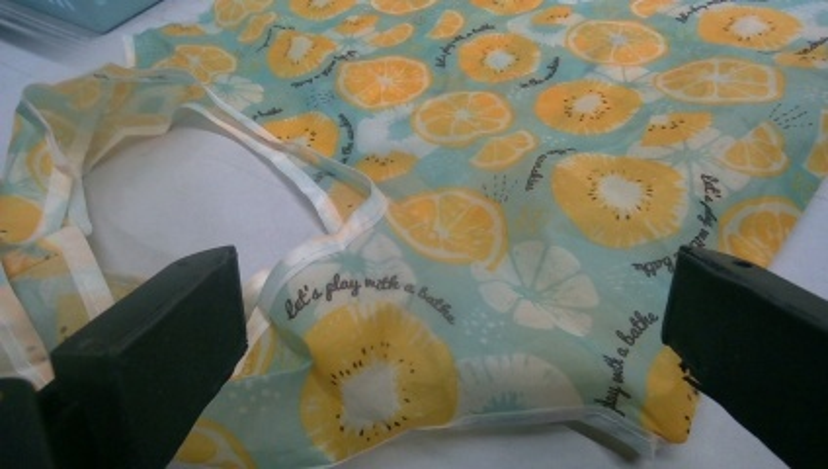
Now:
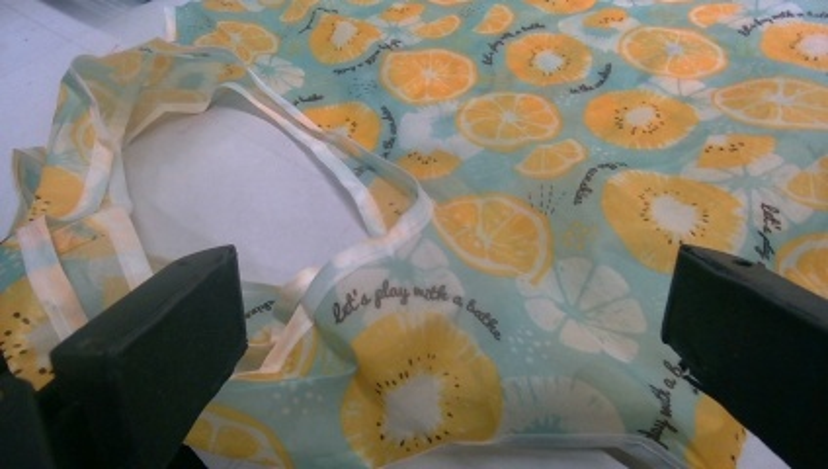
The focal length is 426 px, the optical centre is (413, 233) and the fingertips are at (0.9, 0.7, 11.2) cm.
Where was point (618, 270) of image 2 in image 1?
[569, 249]
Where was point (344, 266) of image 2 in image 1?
[295, 263]
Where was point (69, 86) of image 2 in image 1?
[23, 116]
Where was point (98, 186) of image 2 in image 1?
[57, 212]
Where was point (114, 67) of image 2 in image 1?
[70, 95]
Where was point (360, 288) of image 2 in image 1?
[311, 283]
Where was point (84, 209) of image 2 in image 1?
[42, 234]
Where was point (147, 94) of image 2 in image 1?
[107, 121]
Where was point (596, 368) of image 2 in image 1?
[550, 343]
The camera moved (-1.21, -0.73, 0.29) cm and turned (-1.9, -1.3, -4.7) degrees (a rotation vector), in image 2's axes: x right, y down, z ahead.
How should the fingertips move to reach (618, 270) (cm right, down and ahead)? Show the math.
Same point in image 1: (569, 249)
Lens distortion: small
With the camera's turn undone = (569, 249) rotated by (1.9, 1.3, 4.7) degrees = (579, 248)
Shift in x = 579 - 618 = -39 px
Pixels from centre = 579 - 413 = 166 px
Depth = (focal length × move right - pixels from centre × move ahead) / shift = (426 × (-1.21) - 166 × 0.29) / (-39) = (-515.46 - 48.14) / (-39) = -563.6 / (-39) = 14.5 cm
Right of the camera = (x - centre x) × depth / focal length = (618 - 413) × 14.5 / 426 = 7.0 cm
Down from the camera = (y - centre y) × depth / focal length = (270 - 233) × 14.5 / 426 = 1.3 cm
Offset = (right, down, depth) - fingertips = (7.0, 1.3, 14.5) - (0.9, 0.7, 11.2) = (6.1, 0.6, 3.3) cm
Would closing now pinch that exact spot? no
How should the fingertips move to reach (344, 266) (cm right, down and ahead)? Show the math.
Same point in image 1: (295, 263)
Lens distortion: small
With the camera's turn undone = (295, 263) rotated by (1.9, 1.3, 4.7) degrees = (304, 239)
Shift in x = 304 - 344 = -40 px
Pixels from centre = 304 - 413 = -109 px
Depth = (focal length × move right - pixels from centre × move ahead) / shift = (426 × (-1.21) - (-109) × 0.29) / (-40) = (-515.46 - (-31.61)) / (-40) = -483.85 / (-40) = 12.1 cm
Right of the camera = (x - centre x) × depth / focal length = (344 - 413) × 12.1 / 426 = -2.0 cm
Down from the camera = (y - centre y) × depth / focal length = (266 - 233) × 12.1 / 426 = 0.9 cm
Offset = (right, down, depth) - fingertips = (-2.0, 0.9, 12.1) - (0.9, 0.7, 11.2) = (-2.9, 0.2, 0.9) cm
Would closing now pinch that exact spot? maybe
